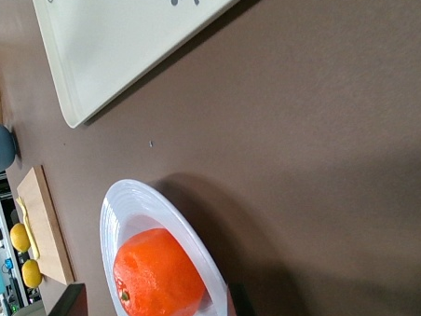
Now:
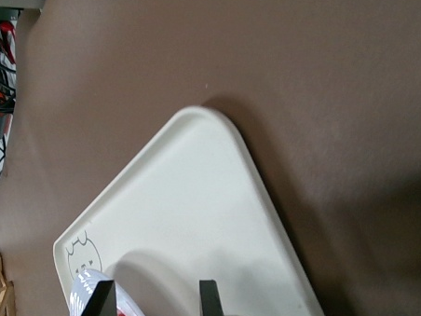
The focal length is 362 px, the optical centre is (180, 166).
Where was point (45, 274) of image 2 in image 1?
[17, 2]
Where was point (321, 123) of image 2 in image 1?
out of view
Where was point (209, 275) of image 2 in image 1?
out of view
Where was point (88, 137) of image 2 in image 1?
out of view
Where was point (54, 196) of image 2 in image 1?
out of view
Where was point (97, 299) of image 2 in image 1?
on the gripper
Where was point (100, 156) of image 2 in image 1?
out of view
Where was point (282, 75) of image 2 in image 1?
out of view
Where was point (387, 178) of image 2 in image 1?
out of view
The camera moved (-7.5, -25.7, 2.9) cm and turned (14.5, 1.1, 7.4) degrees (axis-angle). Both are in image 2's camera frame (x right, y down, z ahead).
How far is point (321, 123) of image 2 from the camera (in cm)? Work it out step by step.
Match in image 1: out of view, so can't triangulate
Depth ≈ 15.2 cm
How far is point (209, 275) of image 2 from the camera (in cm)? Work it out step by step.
Match in image 1: out of view, so can't triangulate
Depth ≈ 22.8 cm
